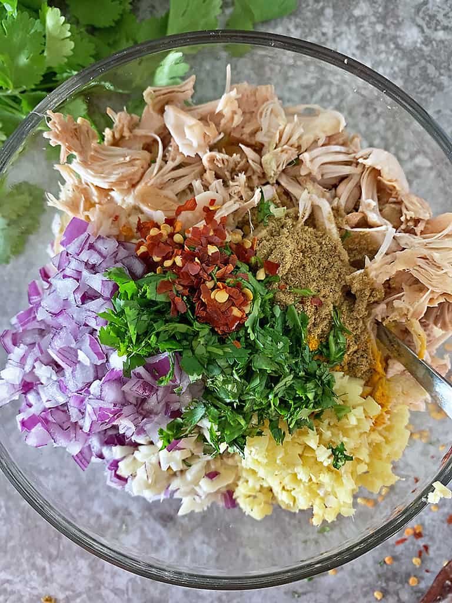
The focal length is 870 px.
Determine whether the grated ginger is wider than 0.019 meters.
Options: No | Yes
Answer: Yes
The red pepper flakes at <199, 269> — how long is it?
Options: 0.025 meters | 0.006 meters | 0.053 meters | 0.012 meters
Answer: 0.053 meters
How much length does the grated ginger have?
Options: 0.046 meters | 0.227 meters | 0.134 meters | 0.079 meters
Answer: 0.079 meters
